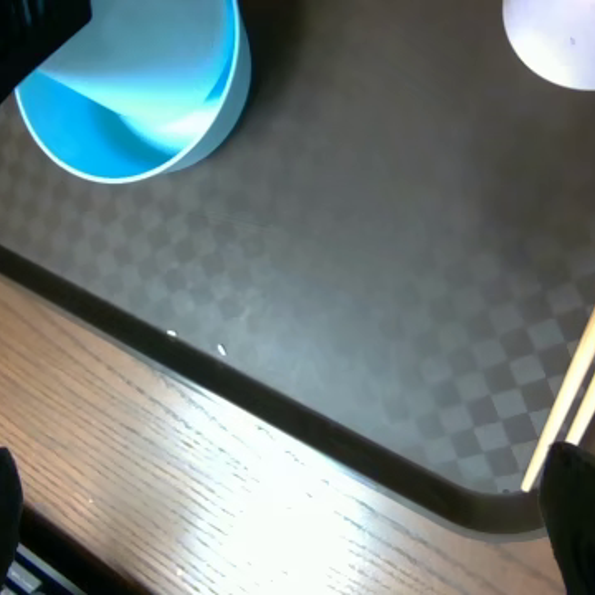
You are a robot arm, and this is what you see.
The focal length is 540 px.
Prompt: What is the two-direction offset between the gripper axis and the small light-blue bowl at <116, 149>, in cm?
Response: 7.8 centimeters to the left, 2.5 centimeters up

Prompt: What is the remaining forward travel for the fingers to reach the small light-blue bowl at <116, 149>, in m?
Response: Approx. 0.206 meters

